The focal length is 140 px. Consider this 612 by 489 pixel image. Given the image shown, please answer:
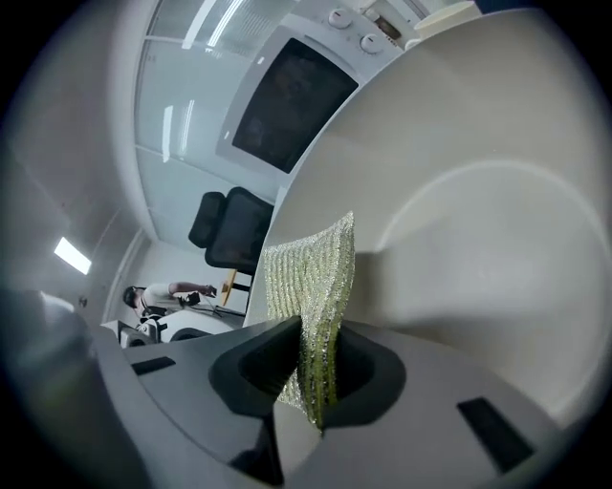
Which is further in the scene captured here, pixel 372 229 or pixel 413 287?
pixel 372 229

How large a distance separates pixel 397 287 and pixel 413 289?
0.015 metres

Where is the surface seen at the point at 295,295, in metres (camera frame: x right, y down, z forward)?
(-0.011, 0.041, 0.111)

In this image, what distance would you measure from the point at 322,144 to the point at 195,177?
187.7 centimetres

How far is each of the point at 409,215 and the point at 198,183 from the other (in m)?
2.006

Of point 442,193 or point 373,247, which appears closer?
point 442,193

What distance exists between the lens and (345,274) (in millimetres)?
91

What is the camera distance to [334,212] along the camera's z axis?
0.141m

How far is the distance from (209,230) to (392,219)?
96.9 cm

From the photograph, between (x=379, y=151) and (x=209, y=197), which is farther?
(x=209, y=197)

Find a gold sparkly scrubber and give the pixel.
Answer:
(311, 277)

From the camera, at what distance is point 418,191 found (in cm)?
11.3

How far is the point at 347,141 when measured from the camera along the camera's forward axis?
11.7 cm

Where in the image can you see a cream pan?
(477, 192)

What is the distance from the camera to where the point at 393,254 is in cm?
12.7

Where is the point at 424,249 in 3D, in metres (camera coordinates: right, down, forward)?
(0.096, 0.005, 0.104)

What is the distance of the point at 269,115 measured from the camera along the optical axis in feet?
0.804

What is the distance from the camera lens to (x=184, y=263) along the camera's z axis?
2.422 m

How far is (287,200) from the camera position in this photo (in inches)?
5.28
